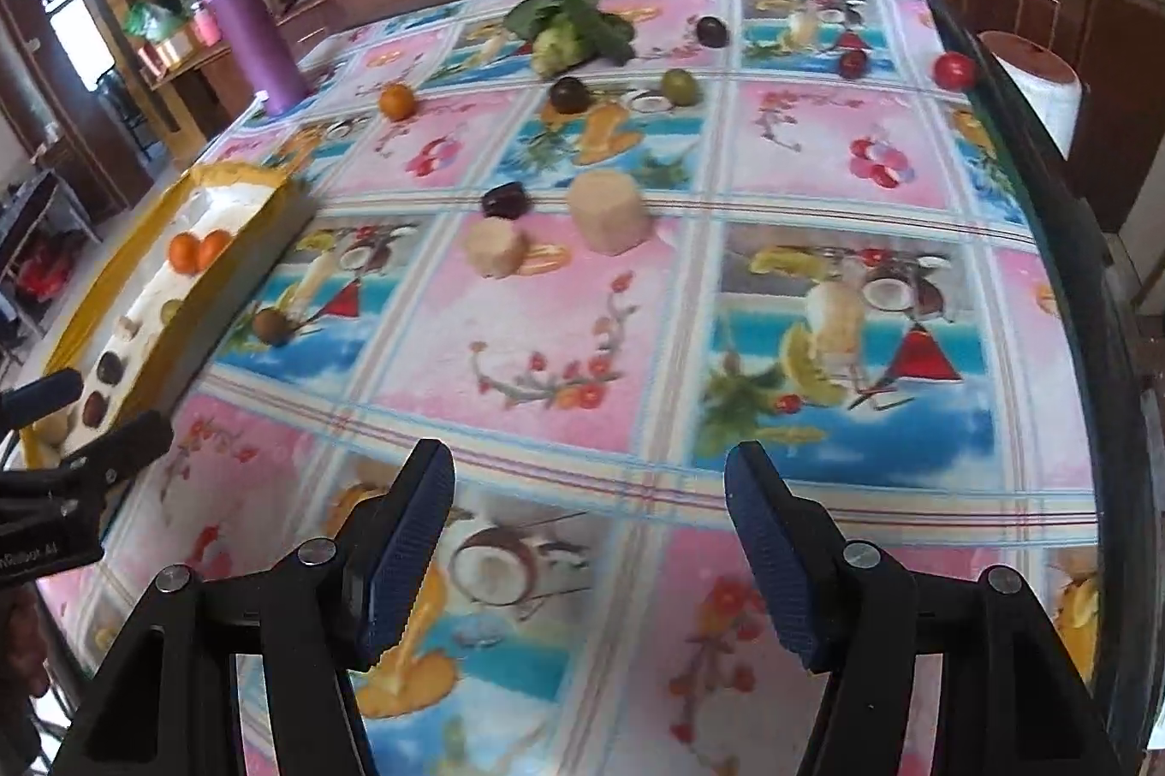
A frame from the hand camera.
The width across the tan chunk at (x=613, y=221) works out to 3.3 centimeters.
Looking through the camera, the orange at (x=399, y=102) is about 39.2 centimeters away.
Seen from the camera, the tan chunk at (x=613, y=221) lies at a depth of 23.6 centimeters.
